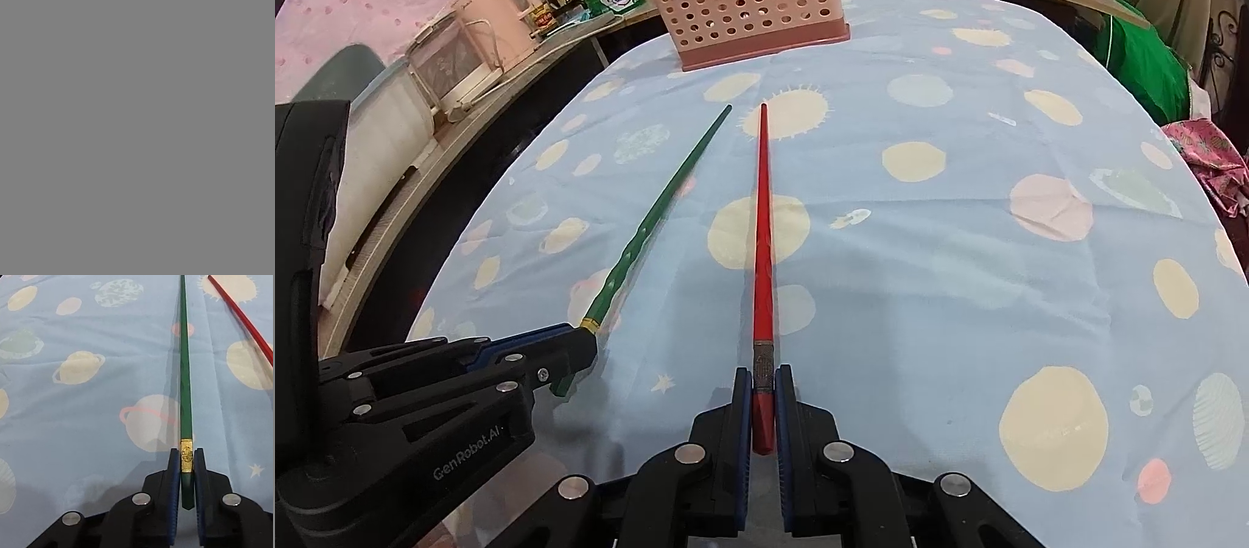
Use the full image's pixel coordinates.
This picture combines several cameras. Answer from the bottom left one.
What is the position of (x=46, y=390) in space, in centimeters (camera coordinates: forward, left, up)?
(18.1, 7.6, 1.6)

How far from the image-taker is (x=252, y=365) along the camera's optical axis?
16.3 centimetres

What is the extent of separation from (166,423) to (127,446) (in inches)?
1.21

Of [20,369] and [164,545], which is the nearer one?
[164,545]

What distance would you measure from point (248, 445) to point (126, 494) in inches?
3.41

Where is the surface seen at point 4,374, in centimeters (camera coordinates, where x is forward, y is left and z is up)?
(19.6, 13.1, 3.2)

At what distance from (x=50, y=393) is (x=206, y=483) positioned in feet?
0.464

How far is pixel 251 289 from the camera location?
0.657ft

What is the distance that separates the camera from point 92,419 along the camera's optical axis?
16.4cm

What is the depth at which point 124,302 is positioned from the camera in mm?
213

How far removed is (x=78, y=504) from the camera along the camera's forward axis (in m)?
0.140

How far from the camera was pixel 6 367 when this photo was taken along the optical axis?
0.654ft

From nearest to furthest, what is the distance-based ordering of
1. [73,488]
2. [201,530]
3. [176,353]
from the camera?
[201,530] < [73,488] < [176,353]

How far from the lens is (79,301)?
0.736ft

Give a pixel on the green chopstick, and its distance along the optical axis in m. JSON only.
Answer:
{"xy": [186, 384], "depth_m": 0.154}

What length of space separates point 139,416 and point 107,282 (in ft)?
0.556

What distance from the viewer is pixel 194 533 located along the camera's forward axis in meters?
0.122

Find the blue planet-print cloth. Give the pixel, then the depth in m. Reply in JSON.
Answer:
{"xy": [56, 414], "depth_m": 0.170}

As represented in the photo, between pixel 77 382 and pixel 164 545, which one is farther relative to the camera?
pixel 77 382
